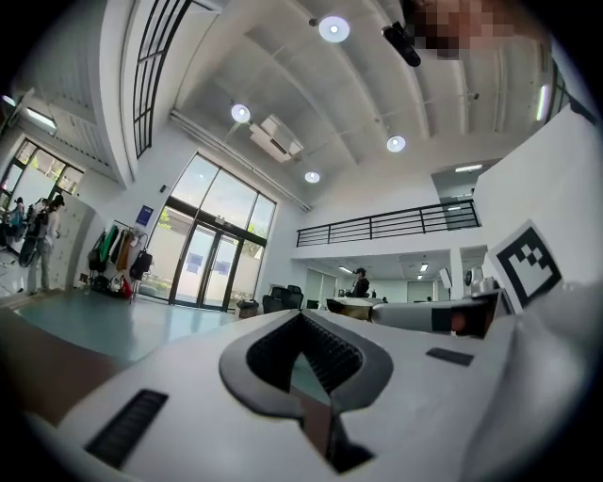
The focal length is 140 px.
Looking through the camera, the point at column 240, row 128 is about 389 centimetres away.
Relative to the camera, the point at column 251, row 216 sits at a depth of 506 centimetres.
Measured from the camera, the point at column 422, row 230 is 322 centimetres away.
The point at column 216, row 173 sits 409 centimetres from the camera.
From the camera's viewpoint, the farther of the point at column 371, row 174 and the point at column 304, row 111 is the point at column 371, row 174.
